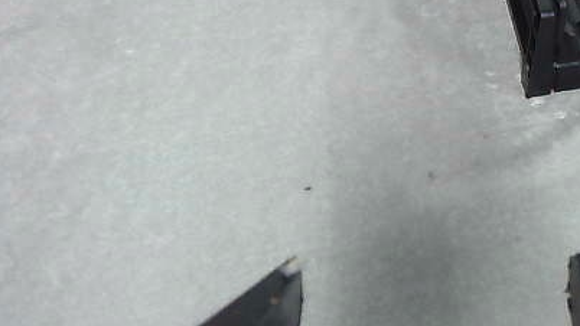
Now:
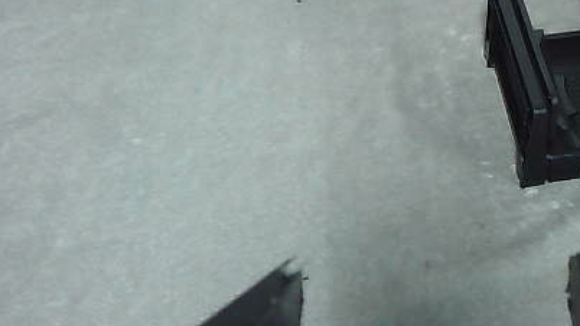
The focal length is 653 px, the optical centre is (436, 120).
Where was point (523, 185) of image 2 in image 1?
[528, 95]
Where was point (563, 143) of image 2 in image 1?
[571, 50]
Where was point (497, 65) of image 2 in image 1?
out of view
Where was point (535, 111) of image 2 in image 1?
[543, 15]
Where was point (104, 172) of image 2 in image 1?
[99, 84]
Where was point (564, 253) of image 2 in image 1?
[569, 162]
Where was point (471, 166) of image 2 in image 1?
[474, 76]
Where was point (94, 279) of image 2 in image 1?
[94, 189]
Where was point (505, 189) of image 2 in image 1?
[510, 99]
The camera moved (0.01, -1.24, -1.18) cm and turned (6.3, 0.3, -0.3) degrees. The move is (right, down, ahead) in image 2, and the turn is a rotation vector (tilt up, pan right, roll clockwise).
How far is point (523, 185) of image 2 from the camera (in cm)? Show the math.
Same point in image 1: (528, 95)
Lens distortion: small
With the camera's turn undone = (528, 95) rotated by (-6.3, -0.3, 0.3) degrees = (525, 167)
Shift in y = 167 − 185 = -18 px
Pixels from centre = 167 − 120 = 47 px
Depth = (focal length × move down − pixels from centre × move ahead) / shift = (653 × (-1.24) − 47 × (-1.18)) / (-18) = (-809.72 − (-55.46)) / (-18) = -754.26 / (-18) = 41.9 cm
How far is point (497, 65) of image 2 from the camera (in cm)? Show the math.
Same point in image 1: out of view, so can't triangulate
Estimated depth ≈ 48.0 cm
